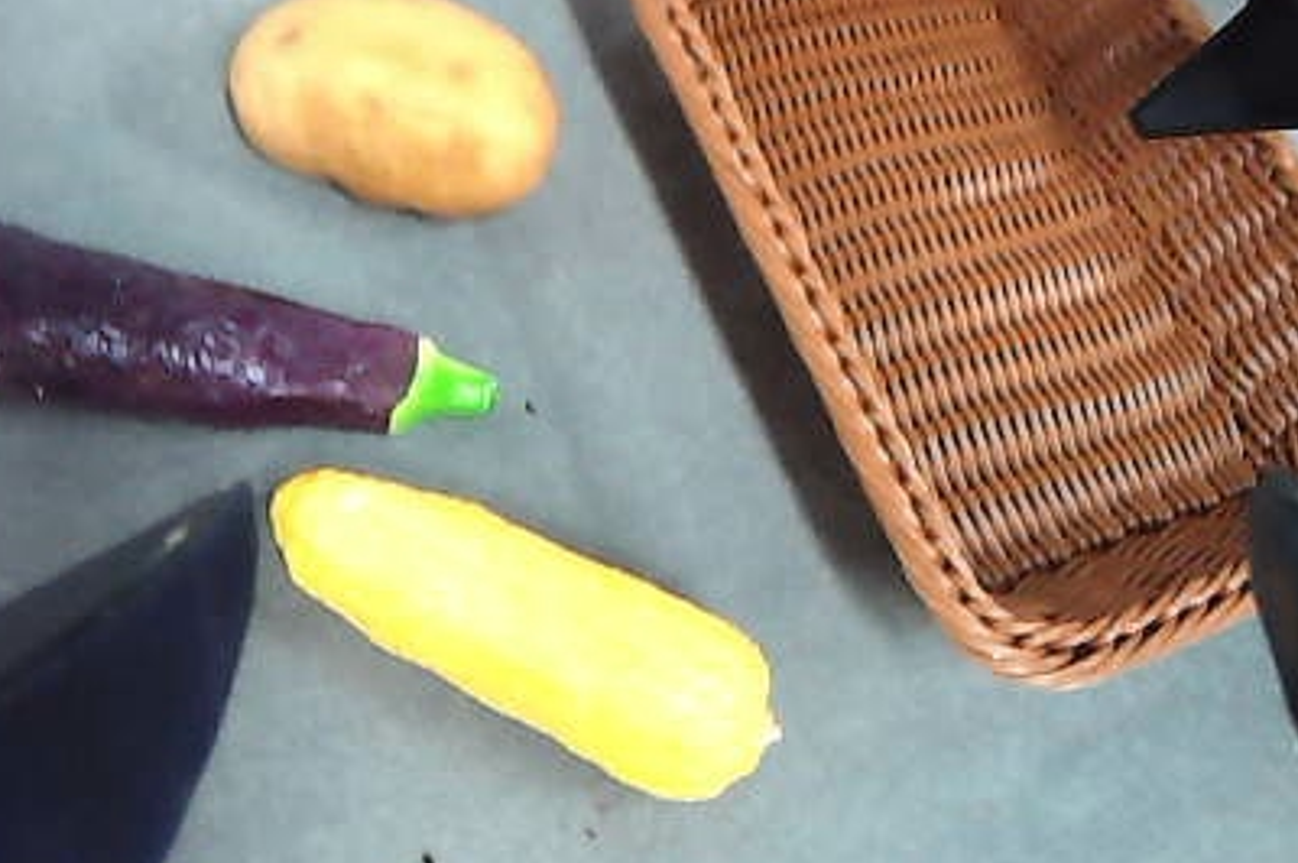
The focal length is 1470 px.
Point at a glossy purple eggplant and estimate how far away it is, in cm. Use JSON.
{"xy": [102, 329], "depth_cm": 36.5}
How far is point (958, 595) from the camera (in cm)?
36.1
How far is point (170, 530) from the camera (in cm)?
11.7
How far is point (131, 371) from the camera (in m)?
0.367
